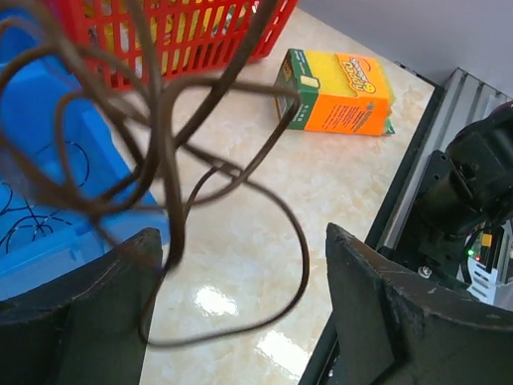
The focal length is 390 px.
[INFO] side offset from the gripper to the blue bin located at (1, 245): Left 20.6cm
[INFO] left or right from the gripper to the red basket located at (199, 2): Left
